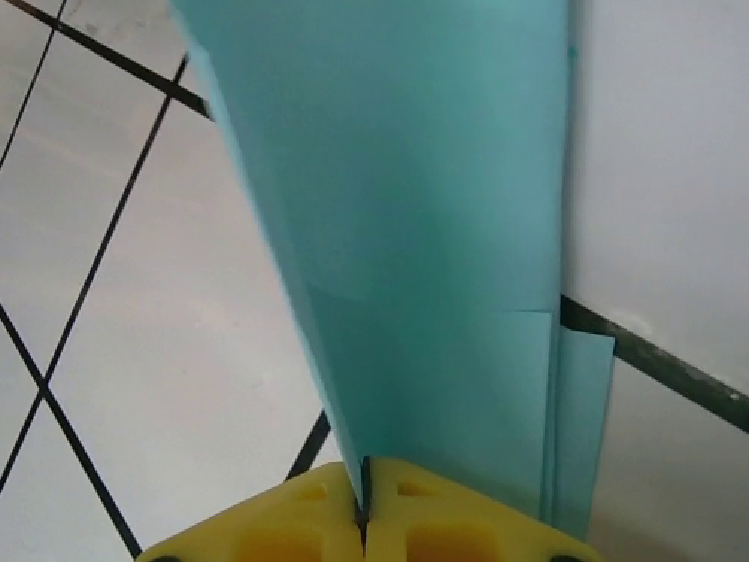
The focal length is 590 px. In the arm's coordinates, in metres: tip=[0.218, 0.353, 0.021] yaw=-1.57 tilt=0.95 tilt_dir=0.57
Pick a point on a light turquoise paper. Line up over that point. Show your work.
Light turquoise paper: pixel (379, 55)
Where the gripper would land: (397, 491)
Offset right in the image: about 0.007 m (measured parallel to the ground, though from here the point appears left of the landing spot)
Offset up in the image: about 0.078 m
Image right, in the arm's axes = (cos(yaw), sin(yaw)) = (cos(-1.57), sin(-1.57)) = (0.001, -1.000)
Image up, in the arm's axes = (-sin(yaw), cos(yaw)) = (1.000, 0.001)
Move = offset right * image right + offset up * image up = 0.007 * (0.001, -1.000) + 0.078 * (1.000, 0.001) = (0.078, -0.007) m
Target = tip + move = (0.218, 0.353) + (0.078, -0.007) = (0.296, 0.346) m
Length of the move = sqrt(0.078^2 + (-0.007)^2) = 0.078 m
Lined up to begin with (within 0.02 m)? 0.078 >= 0.02, so no
